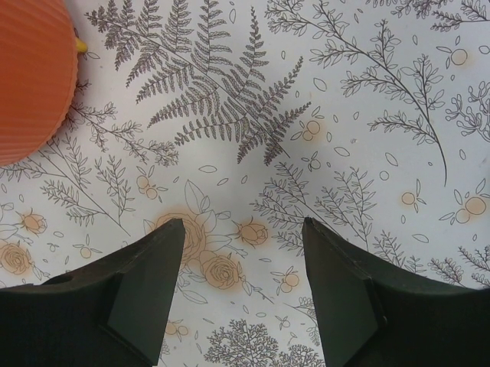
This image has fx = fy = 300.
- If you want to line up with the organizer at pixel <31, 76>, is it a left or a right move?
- left
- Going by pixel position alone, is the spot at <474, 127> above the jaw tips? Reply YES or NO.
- YES
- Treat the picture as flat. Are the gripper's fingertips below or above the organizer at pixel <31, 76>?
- below
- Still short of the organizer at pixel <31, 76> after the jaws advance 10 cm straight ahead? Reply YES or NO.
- NO
